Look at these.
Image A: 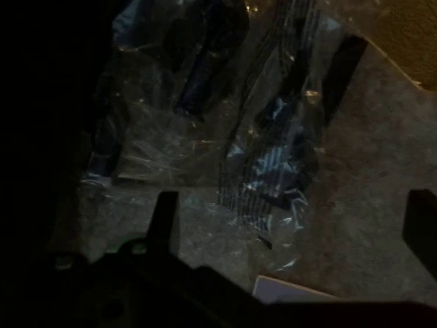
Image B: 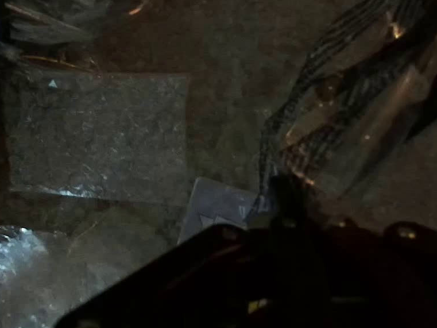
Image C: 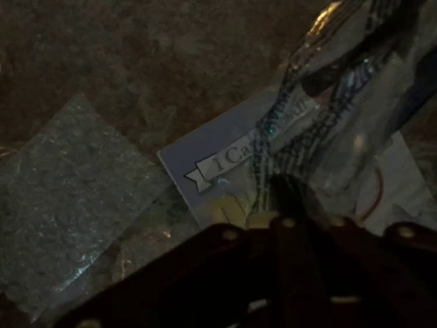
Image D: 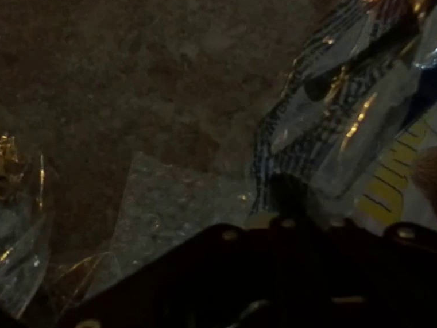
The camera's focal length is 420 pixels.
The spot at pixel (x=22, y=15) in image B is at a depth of 8 inches.
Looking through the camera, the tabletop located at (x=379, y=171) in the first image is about 11 inches away.
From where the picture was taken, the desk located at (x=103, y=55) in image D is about 8 inches away.
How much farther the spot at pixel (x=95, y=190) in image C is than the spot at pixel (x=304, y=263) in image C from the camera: 7 inches.
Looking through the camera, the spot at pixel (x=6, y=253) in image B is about 11 inches away.
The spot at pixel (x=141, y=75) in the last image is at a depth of 8 inches.
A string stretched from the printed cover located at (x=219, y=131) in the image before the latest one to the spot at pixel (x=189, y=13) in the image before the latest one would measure 3 inches.
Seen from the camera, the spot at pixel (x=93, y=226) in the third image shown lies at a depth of 11 inches.
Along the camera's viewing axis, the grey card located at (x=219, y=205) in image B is 10 inches out.
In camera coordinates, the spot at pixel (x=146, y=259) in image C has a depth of 11 inches.
